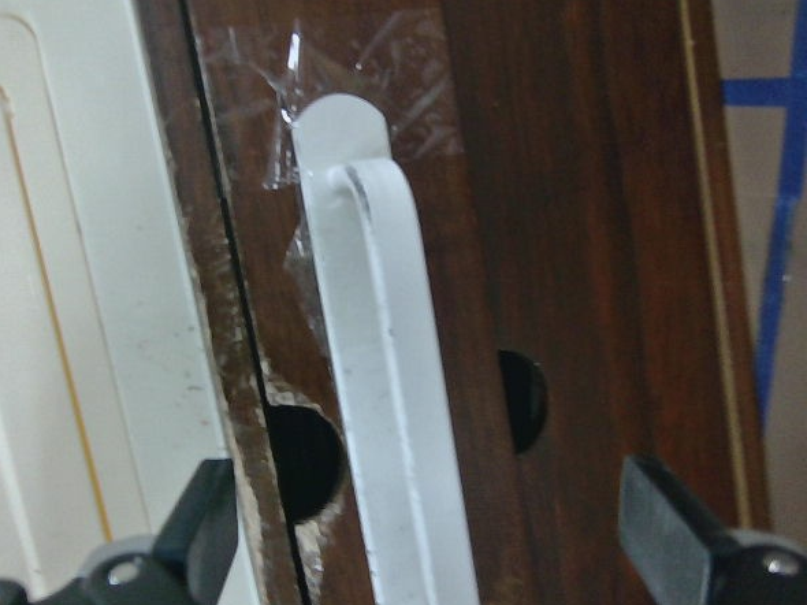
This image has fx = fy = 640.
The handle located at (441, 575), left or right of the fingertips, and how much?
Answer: right 0.2 inches
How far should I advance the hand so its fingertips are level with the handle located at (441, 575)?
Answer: 0.3 inches
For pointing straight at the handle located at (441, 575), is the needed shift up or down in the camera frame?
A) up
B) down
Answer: B
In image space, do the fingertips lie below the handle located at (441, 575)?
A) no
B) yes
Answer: A
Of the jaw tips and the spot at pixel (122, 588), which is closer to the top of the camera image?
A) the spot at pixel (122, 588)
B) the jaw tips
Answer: B
